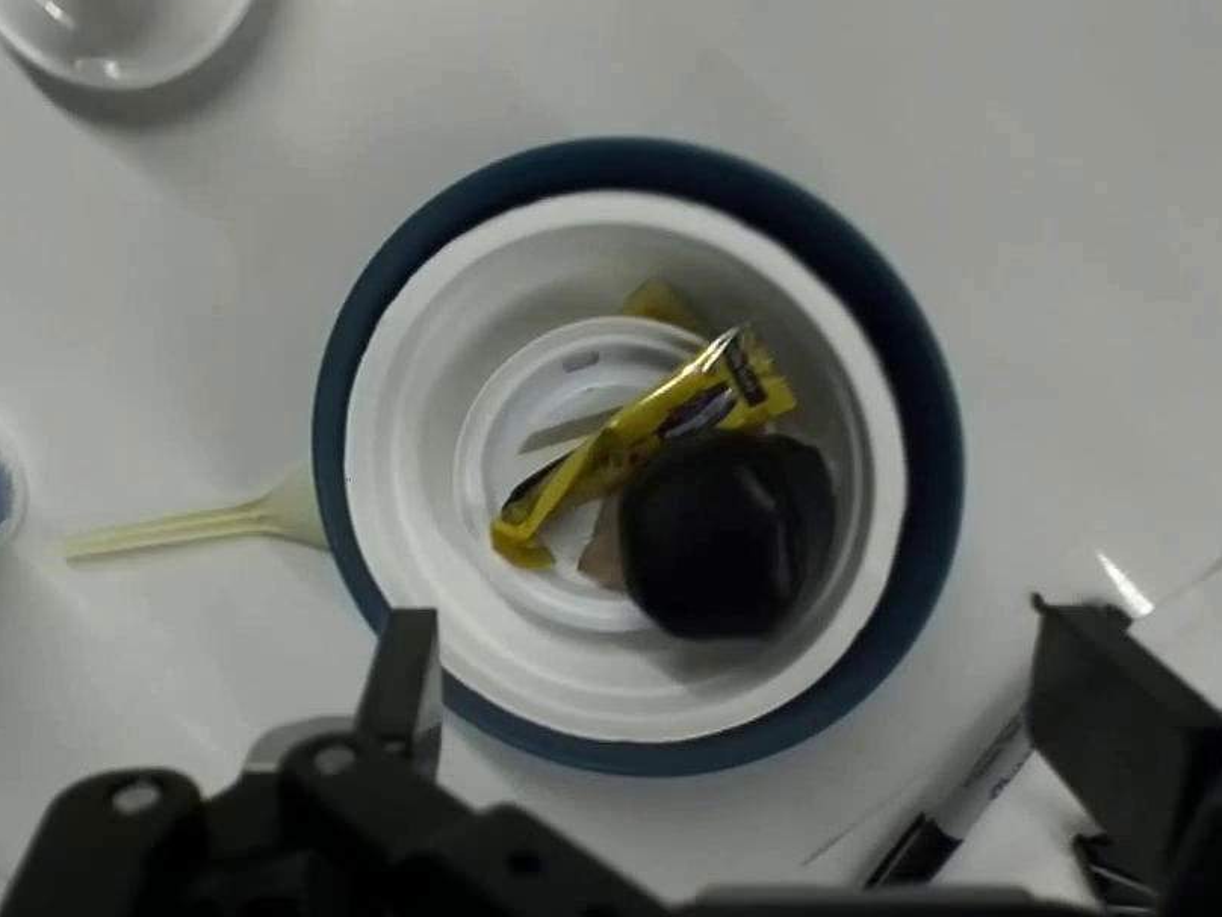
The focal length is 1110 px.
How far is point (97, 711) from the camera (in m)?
0.458
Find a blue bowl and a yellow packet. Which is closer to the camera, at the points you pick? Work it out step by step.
Blue bowl: at (690, 173), depth ≈ 27.2 cm
Yellow packet: at (725, 392), depth ≈ 31.8 cm
Compare the depths: 27.2 < 31.8
Closer: blue bowl
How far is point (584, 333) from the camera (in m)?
0.324
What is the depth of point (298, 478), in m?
0.396
